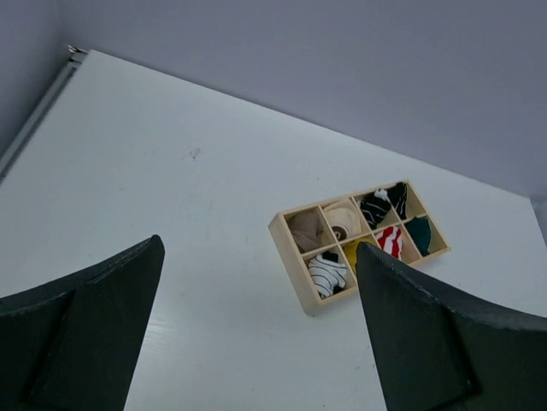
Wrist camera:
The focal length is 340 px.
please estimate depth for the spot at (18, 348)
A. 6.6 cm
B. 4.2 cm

A

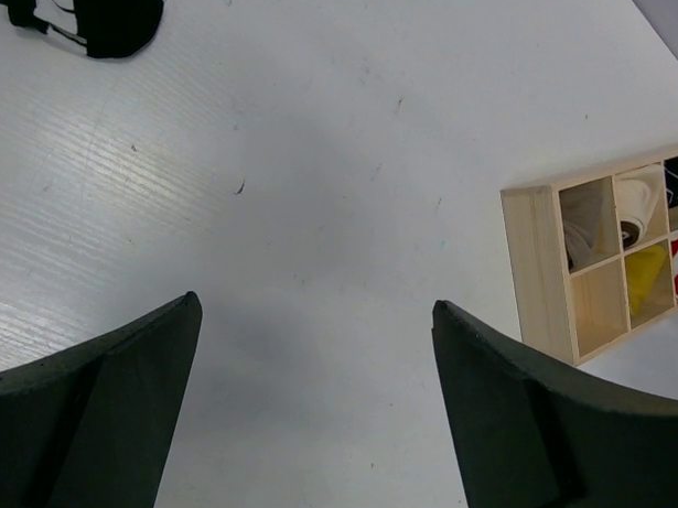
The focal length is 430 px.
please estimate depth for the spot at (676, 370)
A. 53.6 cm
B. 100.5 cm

A

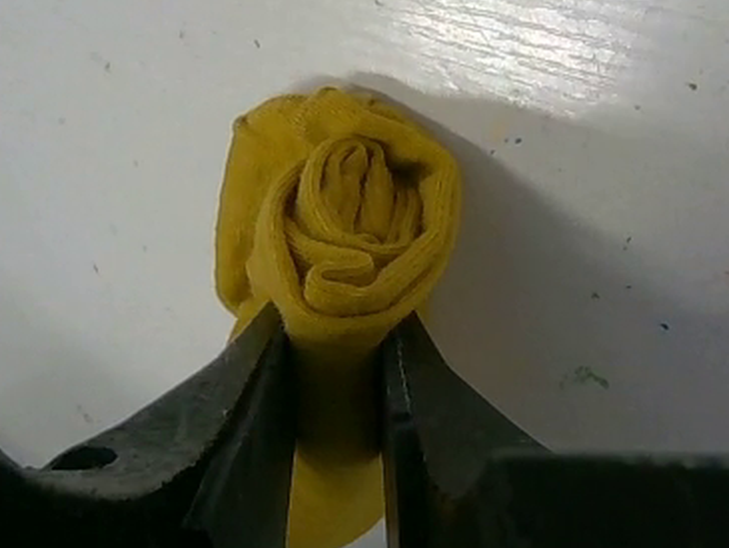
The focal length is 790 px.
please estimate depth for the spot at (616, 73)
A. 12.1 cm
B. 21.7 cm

A

